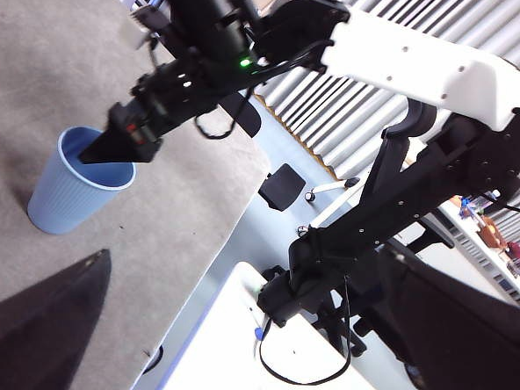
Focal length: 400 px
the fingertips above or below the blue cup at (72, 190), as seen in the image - below
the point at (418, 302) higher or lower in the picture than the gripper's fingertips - lower
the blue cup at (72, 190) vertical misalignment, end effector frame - 7.4 cm down
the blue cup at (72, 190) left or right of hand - left
